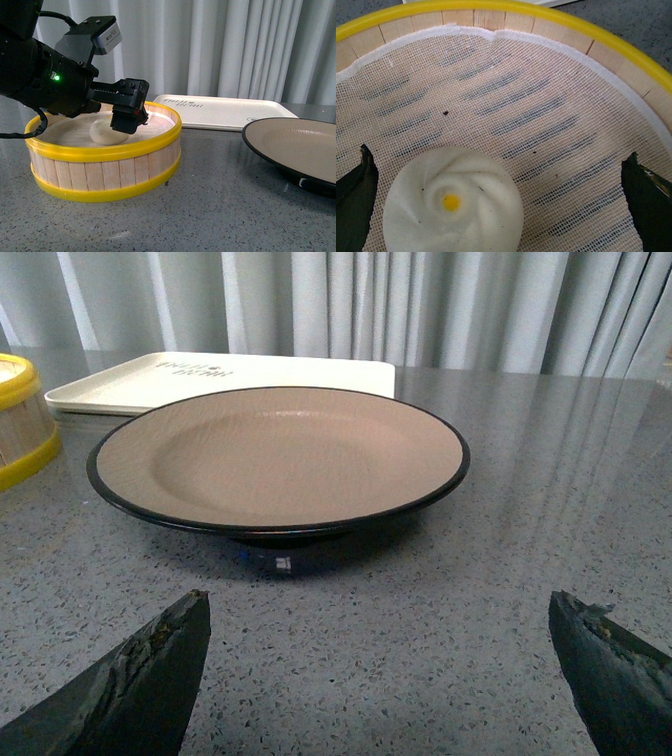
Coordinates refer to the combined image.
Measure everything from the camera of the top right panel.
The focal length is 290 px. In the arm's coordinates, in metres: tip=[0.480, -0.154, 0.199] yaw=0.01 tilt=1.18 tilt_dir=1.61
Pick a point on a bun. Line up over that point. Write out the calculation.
Bun: at (452, 217)
Where the gripper would land: (495, 186)
Gap right in the image: about -0.015 m
Gap up in the image: about -0.013 m
Image right, in the arm's axes = (cos(yaw), sin(yaw)) = (cos(0.01), sin(0.01)) = (1.000, 0.010)
Image up, in the arm's axes = (-sin(yaw), cos(yaw)) = (-0.010, 1.000)
Move = gap right * image right + gap up * image up = -0.015 * (1.000, 0.010) + (-0.013) * (-0.010, 1.000) = (-0.015, -0.013) m
Target = tip + move = (0.480, -0.154) + (-0.015, -0.013) = (0.465, -0.167) m
Distance to move = sqrt((-0.015)^2 + (-0.013)^2) = 0.01985 m
Lined up before moving (within 0.02 m)? 0.01985 < 0.02, so yes
